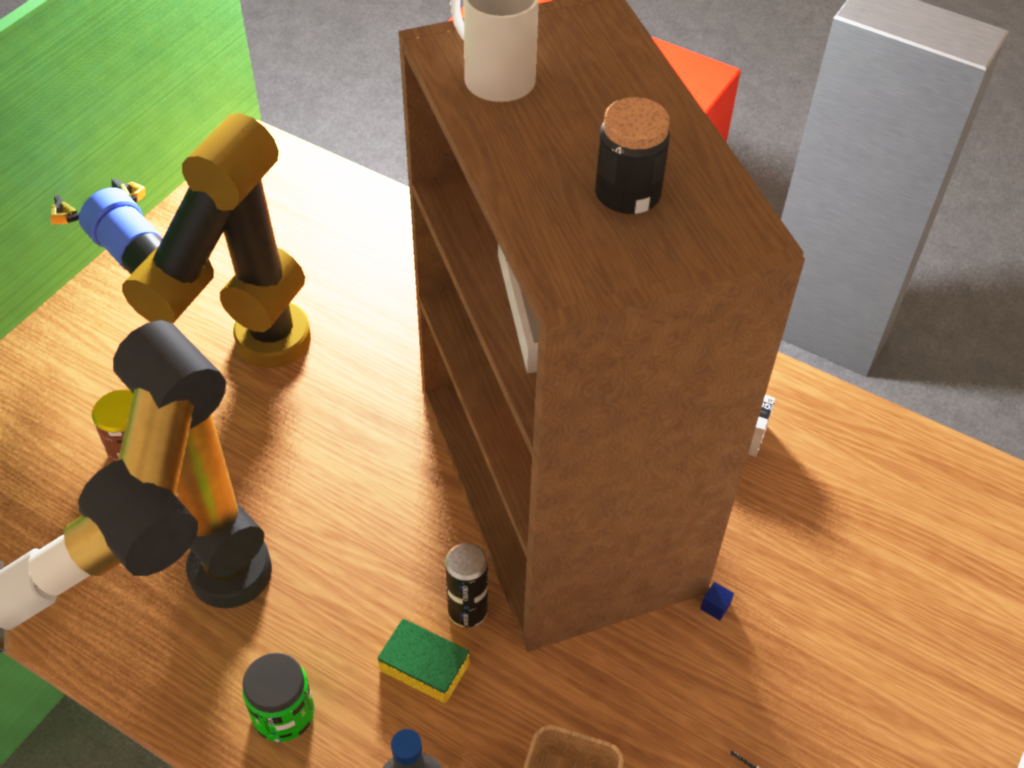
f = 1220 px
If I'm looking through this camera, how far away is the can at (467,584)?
1.51 m
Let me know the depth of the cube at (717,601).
1.60 m
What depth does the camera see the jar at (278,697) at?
1.44 m
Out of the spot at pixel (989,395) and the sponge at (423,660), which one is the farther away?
the spot at pixel (989,395)
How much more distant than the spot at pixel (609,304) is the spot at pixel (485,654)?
0.48 m
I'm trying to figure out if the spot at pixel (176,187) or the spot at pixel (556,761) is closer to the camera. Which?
the spot at pixel (556,761)
